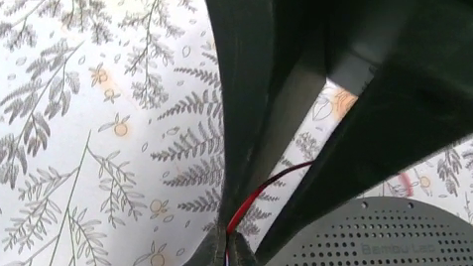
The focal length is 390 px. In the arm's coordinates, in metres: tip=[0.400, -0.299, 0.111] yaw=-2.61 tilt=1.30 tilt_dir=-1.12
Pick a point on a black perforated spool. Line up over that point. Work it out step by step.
Black perforated spool: at (383, 250)
Spot straight below the gripper: (227, 239)
Offset right in the image ≈ 0.088 m
Offset up in the image ≈ 0.009 m (measured parallel to the ground, though from here the point appears below the landing spot)
Image right, in the arm's axes = (cos(yaw), sin(yaw)) = (cos(-2.61), sin(-2.61)) = (-0.862, -0.507)
Image up, in the arm's axes = (-sin(yaw), cos(yaw)) = (0.507, -0.862)
Move = offset right * image right + offset up * image up = 0.088 * (-0.862, -0.507) + 0.009 * (0.507, -0.862) = (-0.071, -0.052) m
Target = tip + move = (0.400, -0.299) + (-0.071, -0.052) = (0.329, -0.351) m
Length of the move = sqrt((-0.071)^2 + (-0.052)^2) = 0.088 m
Lined up before the move (within 0.02 m)? 0.088 >= 0.02, so no
